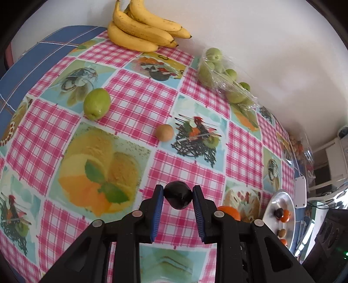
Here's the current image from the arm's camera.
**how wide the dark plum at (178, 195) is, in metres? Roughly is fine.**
about 0.02 metres

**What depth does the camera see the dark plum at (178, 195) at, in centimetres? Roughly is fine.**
about 11 centimetres

